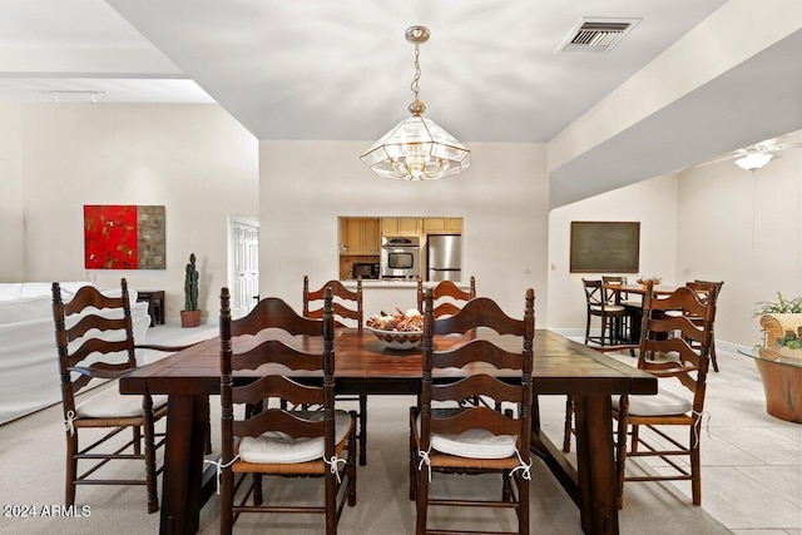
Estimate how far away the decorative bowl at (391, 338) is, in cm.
210.5
